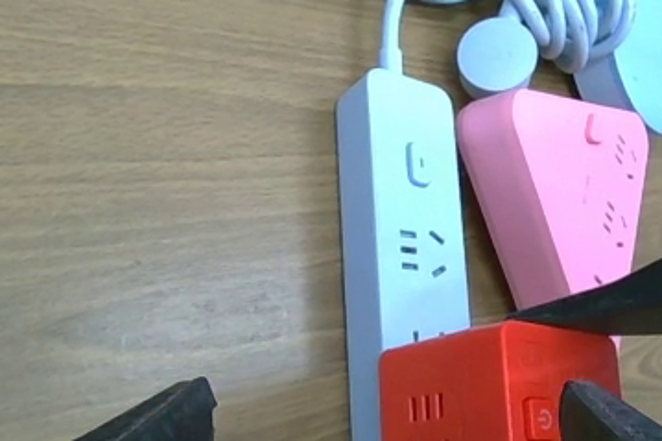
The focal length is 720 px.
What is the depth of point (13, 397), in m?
0.209
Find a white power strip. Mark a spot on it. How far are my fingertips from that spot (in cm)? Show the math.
Where the fingertips would meet: pixel (386, 393), depth ~ 14.9 cm
White power strip: pixel (395, 120), depth ~ 28.3 cm
Ahead = object depth - fingertip depth = 28.3 - 14.9 = 13.4 cm
Right of the fingertips ~ -0.2 cm
Down from the fingertips ~ -9.2 cm
Distance = sqrt(ahead**2 + right**2 + down**2) = sqrt(13.4**2 + (-0.2)**2 + (-9.2)**2) = 16.3 cm
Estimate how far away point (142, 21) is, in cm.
25.5
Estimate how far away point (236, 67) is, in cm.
27.5
